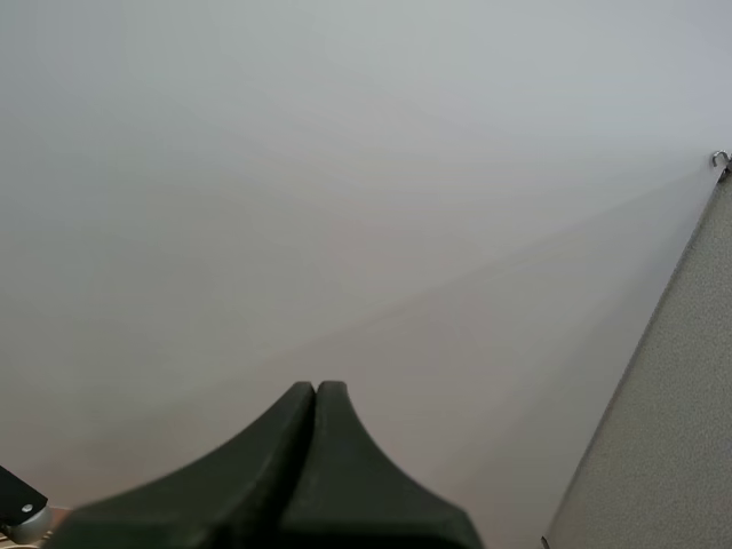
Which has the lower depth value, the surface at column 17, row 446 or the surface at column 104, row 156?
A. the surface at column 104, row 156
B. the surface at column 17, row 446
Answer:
A. the surface at column 104, row 156
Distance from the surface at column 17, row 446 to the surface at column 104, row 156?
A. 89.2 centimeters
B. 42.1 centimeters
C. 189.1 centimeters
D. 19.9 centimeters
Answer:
B. 42.1 centimeters
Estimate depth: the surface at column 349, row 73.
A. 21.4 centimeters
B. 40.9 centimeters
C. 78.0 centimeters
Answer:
B. 40.9 centimeters
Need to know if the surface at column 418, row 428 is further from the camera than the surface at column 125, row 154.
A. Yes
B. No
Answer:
A. Yes
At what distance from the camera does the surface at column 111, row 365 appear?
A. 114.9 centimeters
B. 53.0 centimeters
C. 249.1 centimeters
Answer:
B. 53.0 centimeters
